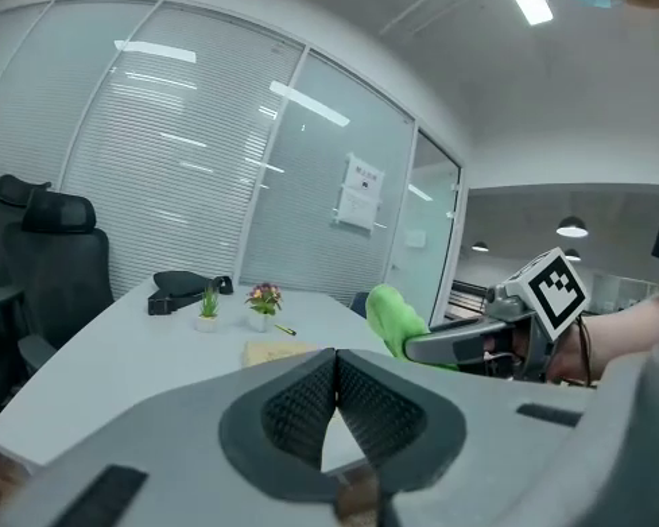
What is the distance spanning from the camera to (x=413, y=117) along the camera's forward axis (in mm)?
1476

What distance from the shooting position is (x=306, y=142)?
1.121 meters

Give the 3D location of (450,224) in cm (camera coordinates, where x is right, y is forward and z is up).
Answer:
(138.9, 209.1, 43.7)

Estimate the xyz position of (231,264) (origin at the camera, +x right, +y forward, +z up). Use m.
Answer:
(-0.534, 1.042, -0.011)

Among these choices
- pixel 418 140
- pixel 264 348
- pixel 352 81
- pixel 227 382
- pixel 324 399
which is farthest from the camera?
pixel 418 140

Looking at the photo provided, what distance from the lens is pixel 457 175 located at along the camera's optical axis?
2.042 m

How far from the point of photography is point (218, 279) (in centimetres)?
89.1

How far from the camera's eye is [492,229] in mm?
2972

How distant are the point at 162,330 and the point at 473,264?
4354mm

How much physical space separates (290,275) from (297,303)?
0.274 metres

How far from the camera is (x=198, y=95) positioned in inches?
30.35

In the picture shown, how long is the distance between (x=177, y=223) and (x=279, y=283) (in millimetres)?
656

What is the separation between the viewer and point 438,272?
2.109 meters

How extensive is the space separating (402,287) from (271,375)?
6.287 ft

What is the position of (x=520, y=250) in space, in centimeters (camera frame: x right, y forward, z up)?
(314.3, 259.2, 18.0)

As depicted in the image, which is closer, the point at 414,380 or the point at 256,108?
the point at 414,380

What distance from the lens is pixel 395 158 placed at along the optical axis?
1.468 m

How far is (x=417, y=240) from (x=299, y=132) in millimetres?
1391

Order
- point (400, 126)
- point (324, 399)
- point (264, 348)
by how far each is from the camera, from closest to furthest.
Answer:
1. point (324, 399)
2. point (264, 348)
3. point (400, 126)

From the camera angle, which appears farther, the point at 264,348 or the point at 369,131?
the point at 369,131

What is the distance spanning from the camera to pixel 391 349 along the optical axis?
0.212m

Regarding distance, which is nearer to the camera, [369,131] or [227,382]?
[227,382]

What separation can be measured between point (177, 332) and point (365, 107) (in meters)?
1.711
